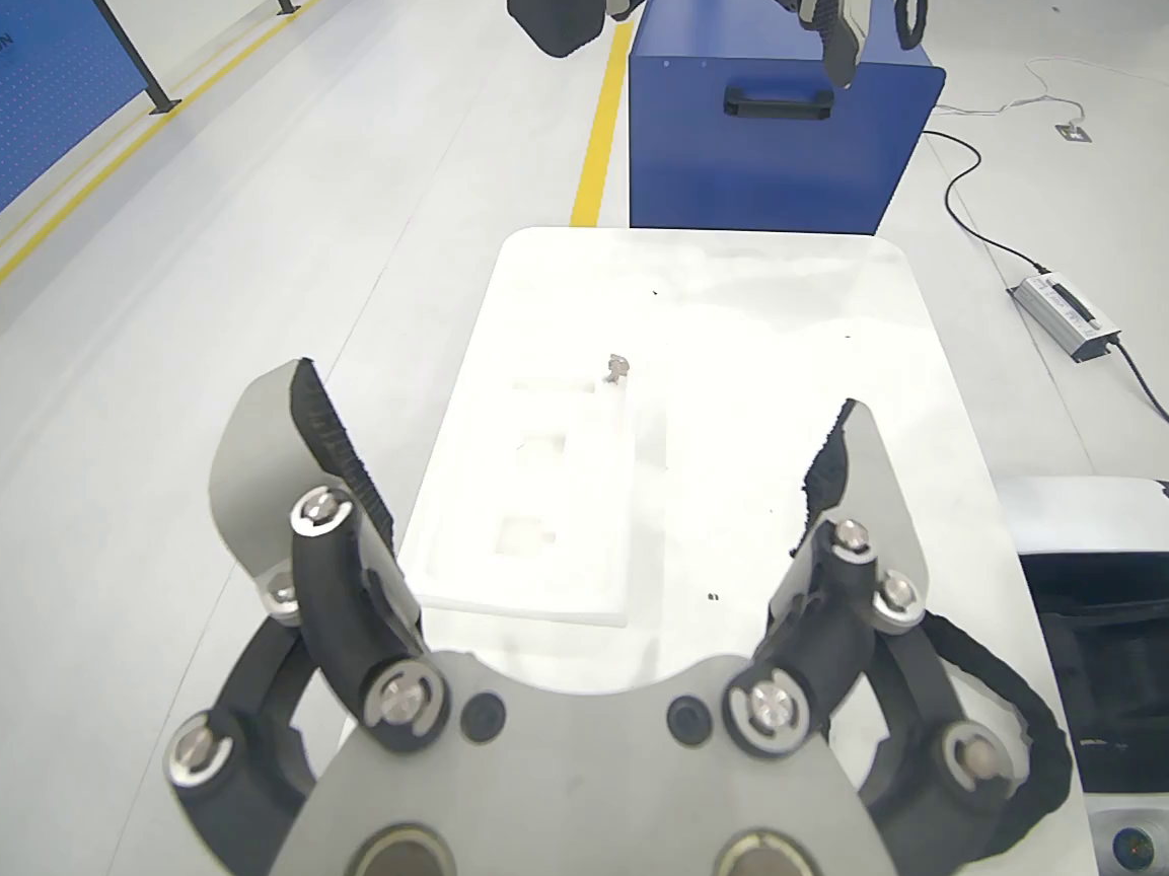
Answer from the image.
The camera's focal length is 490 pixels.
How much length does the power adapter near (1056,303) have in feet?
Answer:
0.9 ft
